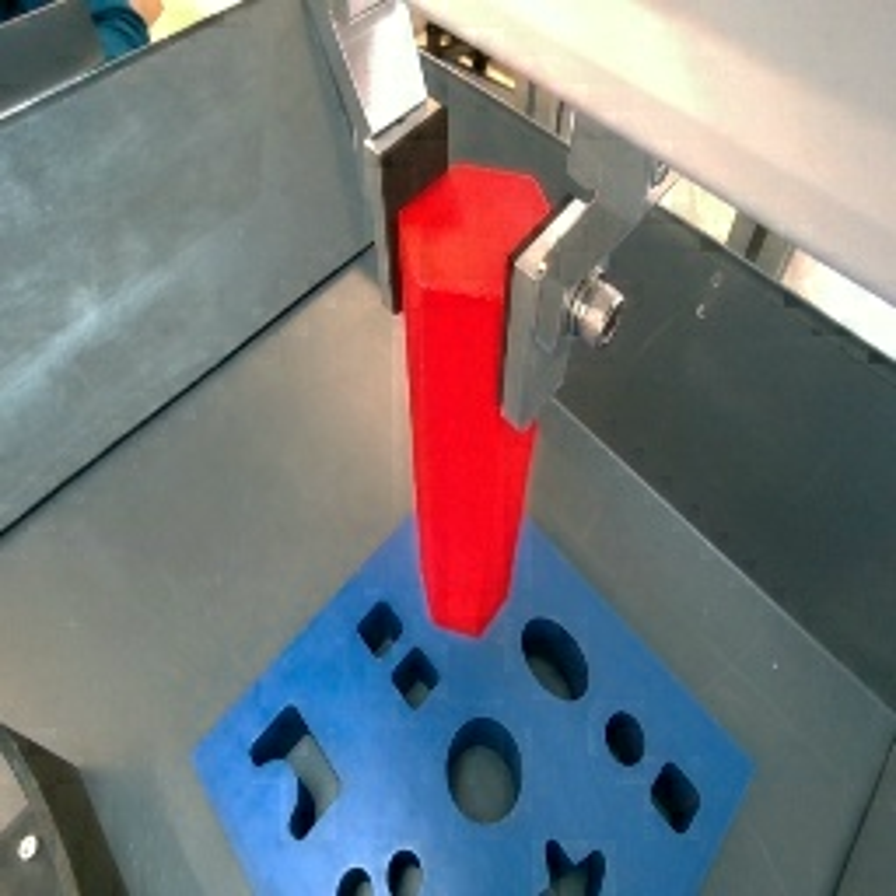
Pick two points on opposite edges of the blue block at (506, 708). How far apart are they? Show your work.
Actual span ≈ 27.6 cm
Opposite edges: (232, 708), (701, 708)
Span in pixels = 701 − 232 = 469 px
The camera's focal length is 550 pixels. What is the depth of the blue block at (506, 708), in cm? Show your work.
Depth = focal length × actual span / span in pixels = 550 × 27.6 / 469 = 32.4 cm
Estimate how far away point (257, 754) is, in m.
0.319
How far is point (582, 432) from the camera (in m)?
0.469
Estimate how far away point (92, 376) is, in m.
0.455
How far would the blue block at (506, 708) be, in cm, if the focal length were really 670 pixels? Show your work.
Depth = focal length × actual span / span in pixels = 670 × 27.6 / 469 = 39.4 cm
